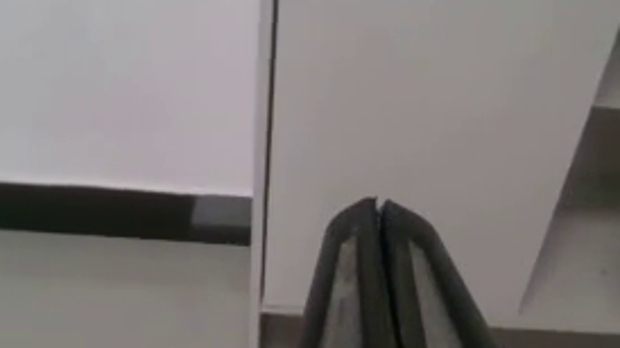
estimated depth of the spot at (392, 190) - 52.5 cm
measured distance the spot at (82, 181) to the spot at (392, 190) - 39.7 cm
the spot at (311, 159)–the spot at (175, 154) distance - 30.2 cm
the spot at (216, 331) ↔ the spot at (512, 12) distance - 42.2 cm
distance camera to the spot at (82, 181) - 78.6 cm
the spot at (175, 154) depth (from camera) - 77.4 cm
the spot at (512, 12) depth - 45.6 cm
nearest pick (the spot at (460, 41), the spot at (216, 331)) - the spot at (460, 41)
